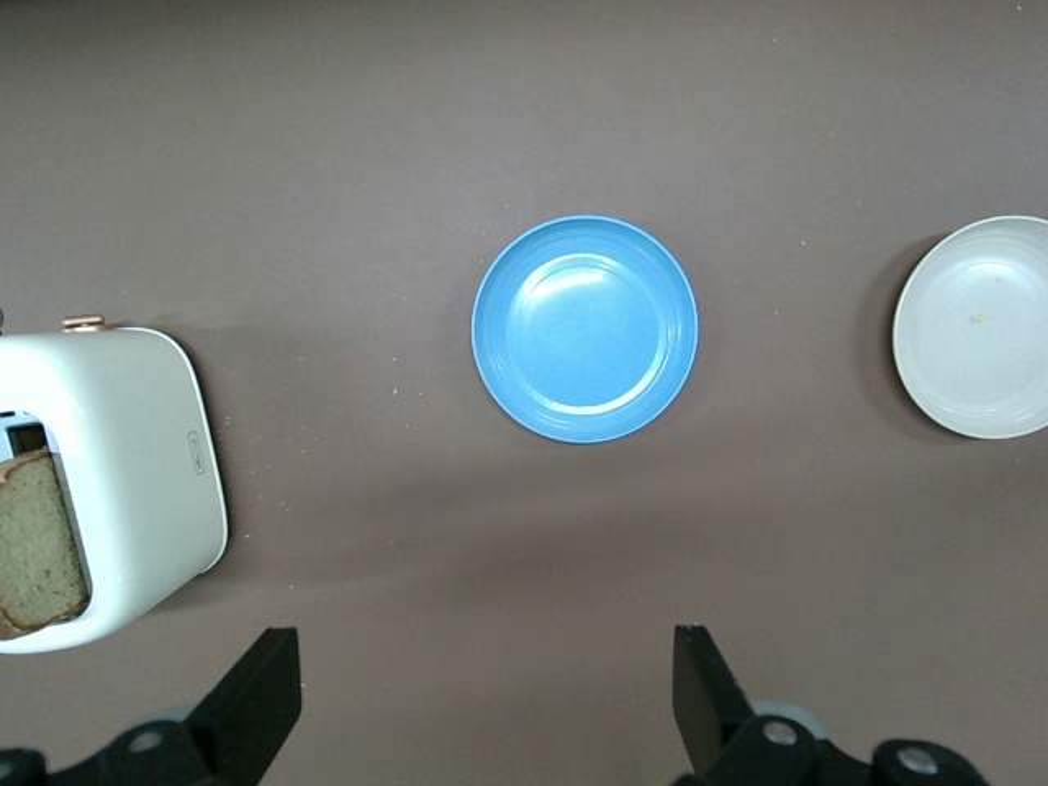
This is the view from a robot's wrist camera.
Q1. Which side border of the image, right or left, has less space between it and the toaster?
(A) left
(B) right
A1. (A) left

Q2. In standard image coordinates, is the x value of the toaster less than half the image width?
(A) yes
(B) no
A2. (A) yes

